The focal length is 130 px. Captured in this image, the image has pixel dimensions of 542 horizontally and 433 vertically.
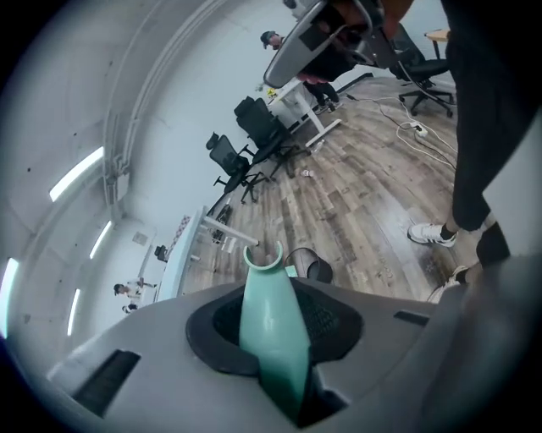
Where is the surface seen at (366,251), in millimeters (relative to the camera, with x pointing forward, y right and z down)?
(663, 583, 223)

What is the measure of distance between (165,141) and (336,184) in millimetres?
3587

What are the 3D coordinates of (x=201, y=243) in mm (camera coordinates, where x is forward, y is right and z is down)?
(3219, -1924, 764)

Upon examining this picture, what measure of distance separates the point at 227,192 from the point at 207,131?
163.2cm

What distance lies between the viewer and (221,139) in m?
1.77

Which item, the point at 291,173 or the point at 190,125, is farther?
the point at 190,125

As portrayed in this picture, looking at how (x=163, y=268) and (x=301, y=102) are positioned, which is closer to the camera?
(x=301, y=102)

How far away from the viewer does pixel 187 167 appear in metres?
2.79

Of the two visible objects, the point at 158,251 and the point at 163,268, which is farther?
the point at 163,268

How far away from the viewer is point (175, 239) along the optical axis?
250.5 cm

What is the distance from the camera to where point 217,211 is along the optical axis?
3.42 meters

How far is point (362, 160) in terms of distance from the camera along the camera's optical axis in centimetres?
94.1

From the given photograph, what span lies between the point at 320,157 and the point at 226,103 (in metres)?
2.16

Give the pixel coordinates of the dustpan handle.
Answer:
[269,326]

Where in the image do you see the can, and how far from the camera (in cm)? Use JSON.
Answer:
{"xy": [310, 267], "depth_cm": 88.1}

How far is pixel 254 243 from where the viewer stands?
1.42 meters

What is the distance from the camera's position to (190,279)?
2.67 metres

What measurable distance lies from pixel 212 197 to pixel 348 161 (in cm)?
352.3

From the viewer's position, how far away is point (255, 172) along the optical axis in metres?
2.64
